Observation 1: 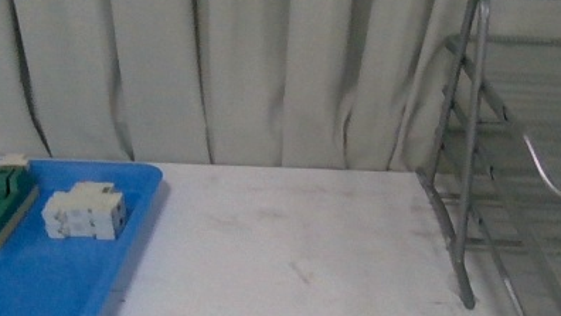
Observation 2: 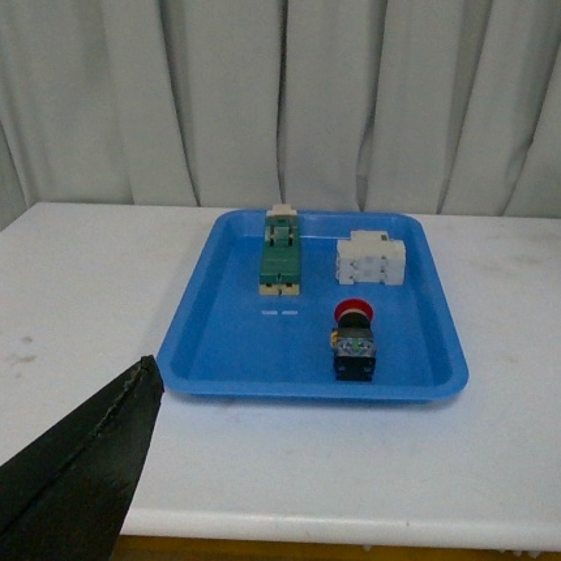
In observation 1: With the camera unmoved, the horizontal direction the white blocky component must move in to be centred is right.
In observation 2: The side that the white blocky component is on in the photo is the right.
